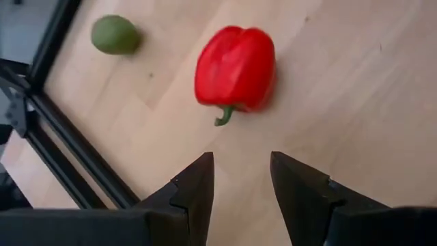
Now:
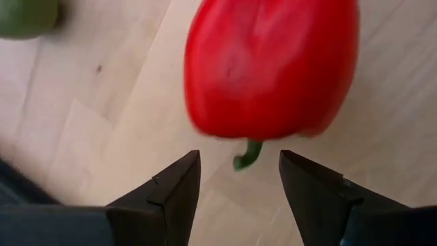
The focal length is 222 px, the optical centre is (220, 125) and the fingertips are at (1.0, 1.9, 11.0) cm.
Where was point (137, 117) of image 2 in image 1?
[168, 105]
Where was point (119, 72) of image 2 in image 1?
[162, 78]
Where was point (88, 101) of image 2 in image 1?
[140, 94]
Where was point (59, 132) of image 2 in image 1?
[117, 113]
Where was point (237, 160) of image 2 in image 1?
[217, 121]
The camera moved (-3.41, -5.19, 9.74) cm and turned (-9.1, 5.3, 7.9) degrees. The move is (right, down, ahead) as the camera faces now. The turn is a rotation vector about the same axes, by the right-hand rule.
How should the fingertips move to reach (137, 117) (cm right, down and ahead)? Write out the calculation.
In image 1: (168, 105)
Lens distortion: small
Without the rotation = (168, 105) rotated by (9.1, -5.3, -7.9) degrees = (139, 77)
Parallax in y = 77 − 117 = -40 px
Pixels from centre = 77 − 125 = -48 px
Depth = (focal length × move down − pixels from centre × move ahead) ÷ parallax = (222 × (-5.19) − (-48) × 9.74) ÷ (-40) = (-1152.18 − (-467.52)) ÷ (-40) = -684.66 ÷ (-40) = 17.1 cm
Right of the camera = (x − centre x) × depth ÷ focal length = (137 − 220) × 17.1 ÷ 222 = -6.4 cm
Down from the camera = (y − centre y) × depth ÷ focal length = (117 − 125) × 17.1 ÷ 222 = -0.6 cm
Offset = (right, down, depth) − fingertips = (-6.4, -0.6, 17.1) − (1.0, 1.9, 11.0) = (-7.4, -2.5, 6.1) cm
Between the fingers? no
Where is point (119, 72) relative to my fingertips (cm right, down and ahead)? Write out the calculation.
In image 1: (162, 78)
Lens distortion: small
Without the rotation = (162, 78) rotated by (9.1, -5.3, -7.9) degrees = (127, 48)
Parallax in y = 48 − 72 = -24 px
Pixels from centre = 48 − 125 = -77 px
Depth = (focal length × move down − pixels from centre × move ahead) ÷ parallax = (222 × (-5.19) − (-77) × 9.74) ÷ (-24) = (-1152.18 − (-749.98)) ÷ (-24) = -402.2 ÷ (-24) = 16.8 cm
Right of the camera = (x − centre x) × depth ÷ focal length = (119 − 220) × 16.8 ÷ 222 = -7.6 cm
Down from the camera = (y − centre y) × depth ÷ focal length = (72 − 125) × 16.8 ÷ 222 = -4.0 cm
Offset = (right, down, depth) − fingertips = (-7.6, -4.0, 16.8) − (1.0, 1.9, 11.0) = (-8.6, -5.9, 5.8) cm
Between the fingers? no
